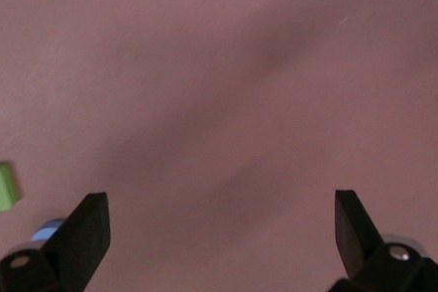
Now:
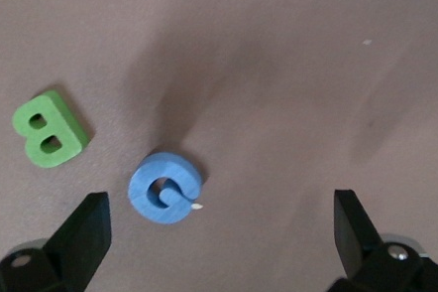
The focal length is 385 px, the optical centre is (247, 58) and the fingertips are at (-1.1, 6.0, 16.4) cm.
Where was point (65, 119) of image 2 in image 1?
[5, 184]
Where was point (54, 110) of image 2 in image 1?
out of view
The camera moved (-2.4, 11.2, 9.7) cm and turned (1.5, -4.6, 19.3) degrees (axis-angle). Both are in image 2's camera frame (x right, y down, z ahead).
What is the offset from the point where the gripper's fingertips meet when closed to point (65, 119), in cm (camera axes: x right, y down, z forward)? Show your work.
In image 1: (5, 184)
Lens distortion: small
With the camera's turn undone = (5, 184) rotated by (-1.5, 4.6, -19.3) degrees = (97, 256)
Shift in y = 256 - 119 = 137 px
Pixels from centre = 256 - 58 = 198 px
Depth = (focal length * move down - pixels from centre * move ahead) / shift = (385 * 11.2 - 198 * 9.7) / 137 = (4312 - 1920.6) / 137 = 2391.4 / 137 = 17.5 cm
Right of the camera = (x - centre x) * depth / focal length = (65 - 247) * 17.5 / 385 = -8.3 cm
Down from the camera = (y - centre y) * depth / focal length = (119 - 58) * 17.5 / 385 = 2.8 cm
From the fingertips = (right, down, depth) - fingertips = (-8.3, 2.8, 17.5) - (-1.1, 6.0, 16.4) = (-7.2, -3.2, 1.1) cm
Between the fingers? no
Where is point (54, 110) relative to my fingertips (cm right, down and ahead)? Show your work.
In image 1: out of view, so can't triangulate
Depth by eye: about 16.4 cm
Right of the camera = (x - centre x) * depth / focal length = (54 - 247) * 16.4 / 385 = -8.2 cm
Down from the camera = (y - centre y) * depth / focal length = (110 - 58) * 16.4 / 385 = 2.2 cm
From the fingertips = (right, down, depth) - fingertips = (-8.2, 2.2, 16.4) - (-1.1, 6.0, 16.4) = (-7.1, -3.8, 0.0) cm
Between the fingers? no
